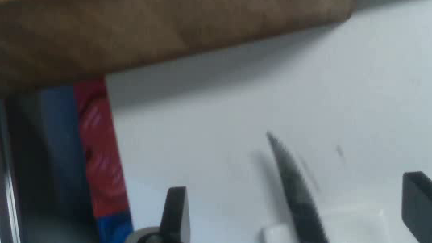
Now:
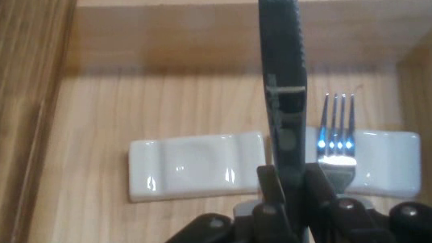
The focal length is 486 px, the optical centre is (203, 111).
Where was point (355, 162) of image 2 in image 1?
out of view
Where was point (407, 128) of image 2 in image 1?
out of view
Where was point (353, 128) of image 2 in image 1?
out of view
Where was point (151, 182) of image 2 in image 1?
out of view
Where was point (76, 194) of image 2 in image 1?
out of view
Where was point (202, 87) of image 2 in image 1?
out of view
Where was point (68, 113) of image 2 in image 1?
out of view
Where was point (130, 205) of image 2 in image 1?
out of view
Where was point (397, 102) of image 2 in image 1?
out of view
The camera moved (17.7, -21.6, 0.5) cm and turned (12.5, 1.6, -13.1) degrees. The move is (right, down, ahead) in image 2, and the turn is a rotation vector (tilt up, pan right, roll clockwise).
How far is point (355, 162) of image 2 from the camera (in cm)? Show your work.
In image 1: out of view, so can't triangulate
Estimated depth ≈ 34.5 cm
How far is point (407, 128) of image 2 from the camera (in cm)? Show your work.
In image 1: out of view, so can't triangulate
Estimated depth ≈ 37.2 cm
